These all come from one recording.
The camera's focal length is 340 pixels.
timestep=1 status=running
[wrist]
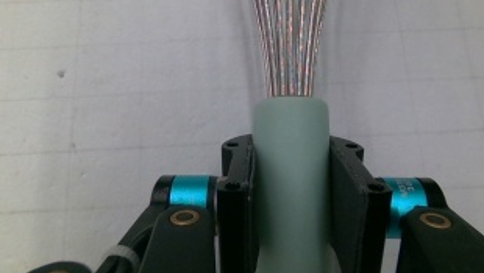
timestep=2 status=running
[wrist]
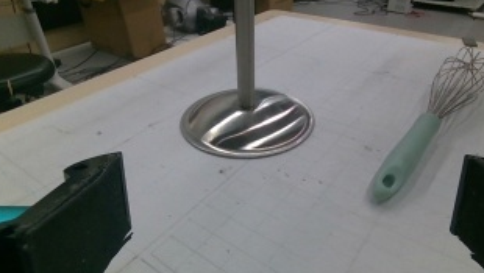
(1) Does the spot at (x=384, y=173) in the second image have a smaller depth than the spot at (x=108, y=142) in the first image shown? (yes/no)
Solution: No.
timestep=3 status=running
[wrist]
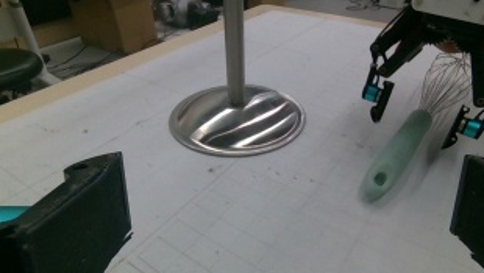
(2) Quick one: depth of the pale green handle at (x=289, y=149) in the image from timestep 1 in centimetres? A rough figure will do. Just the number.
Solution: 8
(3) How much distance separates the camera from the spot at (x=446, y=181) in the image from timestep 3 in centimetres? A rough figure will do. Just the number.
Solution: 28
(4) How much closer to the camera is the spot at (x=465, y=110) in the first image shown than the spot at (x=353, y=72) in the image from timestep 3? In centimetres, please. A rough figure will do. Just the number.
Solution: 36
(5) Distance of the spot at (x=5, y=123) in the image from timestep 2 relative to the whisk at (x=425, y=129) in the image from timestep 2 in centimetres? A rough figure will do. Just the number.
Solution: 45
